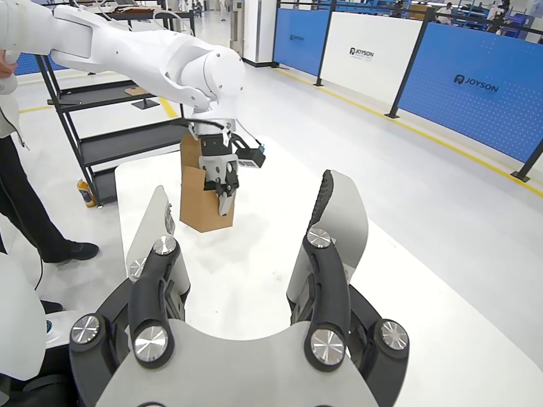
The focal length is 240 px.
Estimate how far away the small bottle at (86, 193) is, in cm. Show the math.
Real span ≈ 18.4 cm
Endpoints: (80, 180), (93, 207)
Span in pixels = √((93 − 80)² + (207 − 180)²) = 30 px
Depth = focal length × real span / span in pixels = 240 × 18.4 / 30 = 147.2 cm
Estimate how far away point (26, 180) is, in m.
0.945
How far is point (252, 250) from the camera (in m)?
0.549
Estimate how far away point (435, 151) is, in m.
2.210
